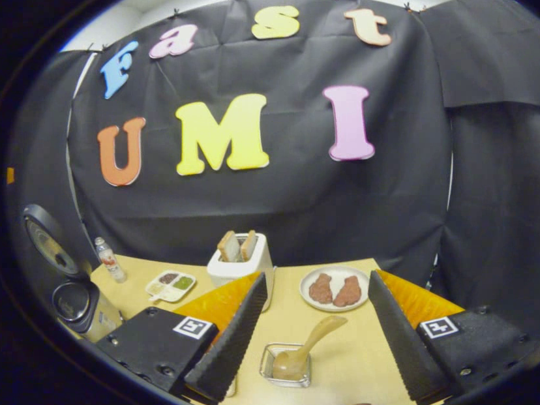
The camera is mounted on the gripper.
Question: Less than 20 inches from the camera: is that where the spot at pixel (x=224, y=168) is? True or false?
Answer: False

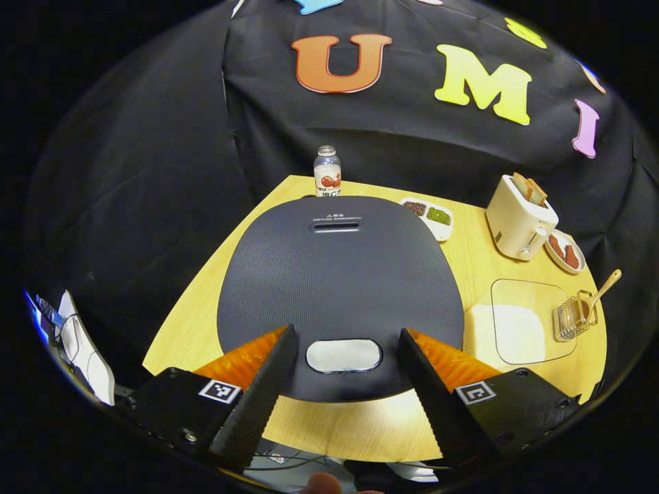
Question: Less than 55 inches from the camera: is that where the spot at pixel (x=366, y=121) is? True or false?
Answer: True

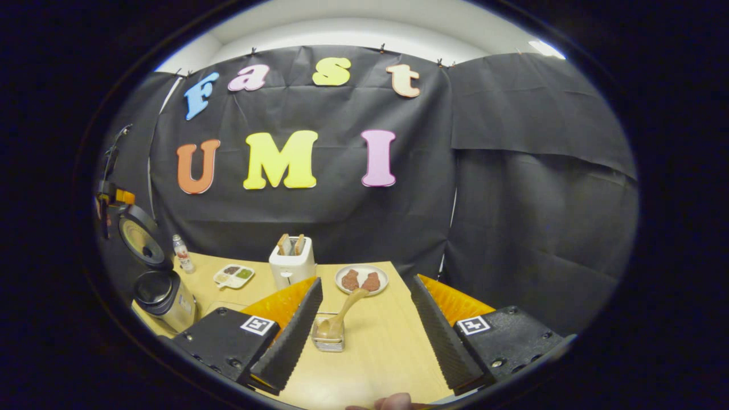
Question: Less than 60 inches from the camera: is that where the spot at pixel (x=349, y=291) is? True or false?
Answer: True

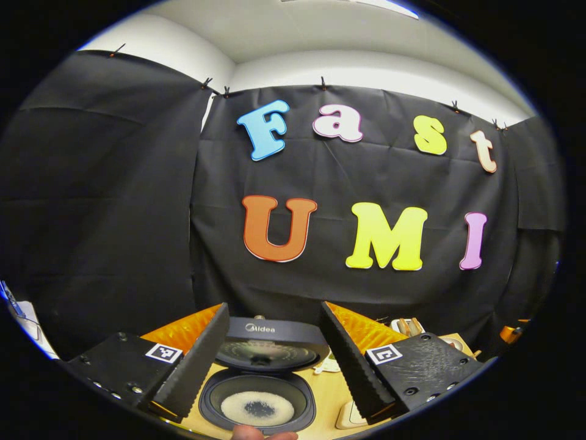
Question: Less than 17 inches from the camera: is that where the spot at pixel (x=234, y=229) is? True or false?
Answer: False

